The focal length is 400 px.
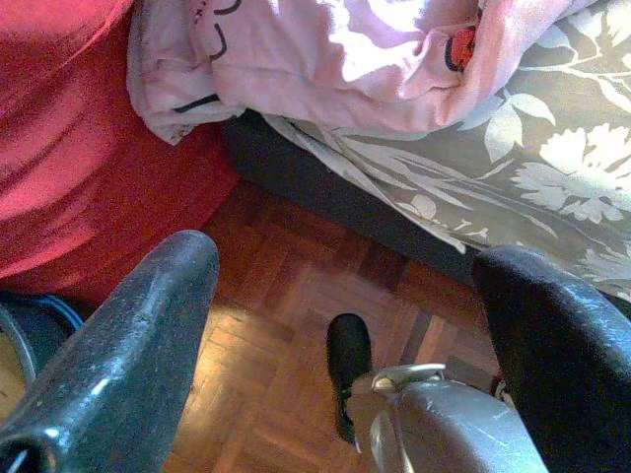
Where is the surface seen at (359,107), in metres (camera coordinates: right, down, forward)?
(0.034, -0.101, 0.313)

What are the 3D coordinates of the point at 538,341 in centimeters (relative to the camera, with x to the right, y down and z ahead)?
(4.2, 2.0, 7.4)

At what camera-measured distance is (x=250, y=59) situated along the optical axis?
0.330m

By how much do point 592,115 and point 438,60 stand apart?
0.455ft

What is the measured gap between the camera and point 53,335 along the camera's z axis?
0.427 metres

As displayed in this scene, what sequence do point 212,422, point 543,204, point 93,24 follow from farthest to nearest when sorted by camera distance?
point 212,422, point 543,204, point 93,24

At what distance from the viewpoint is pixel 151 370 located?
0.062 metres

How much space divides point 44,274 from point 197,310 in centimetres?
44.2

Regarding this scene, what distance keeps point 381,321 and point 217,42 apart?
50.1 cm

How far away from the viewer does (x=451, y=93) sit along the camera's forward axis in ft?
0.911

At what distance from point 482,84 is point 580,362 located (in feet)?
0.785

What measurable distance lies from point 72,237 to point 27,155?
0.124m

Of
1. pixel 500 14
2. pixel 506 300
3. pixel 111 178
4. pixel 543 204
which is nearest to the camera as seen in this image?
pixel 506 300

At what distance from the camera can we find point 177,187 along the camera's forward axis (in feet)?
1.791

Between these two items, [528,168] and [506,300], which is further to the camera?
[528,168]

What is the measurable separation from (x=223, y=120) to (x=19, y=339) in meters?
0.321

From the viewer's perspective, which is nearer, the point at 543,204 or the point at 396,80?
the point at 396,80

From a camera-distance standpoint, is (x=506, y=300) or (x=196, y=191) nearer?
(x=506, y=300)

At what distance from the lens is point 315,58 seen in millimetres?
305

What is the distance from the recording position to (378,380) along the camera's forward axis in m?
0.354

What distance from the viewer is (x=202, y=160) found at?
0.576 m

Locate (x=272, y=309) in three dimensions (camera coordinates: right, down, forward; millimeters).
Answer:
(-76, 127, 671)

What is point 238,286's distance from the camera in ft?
2.221
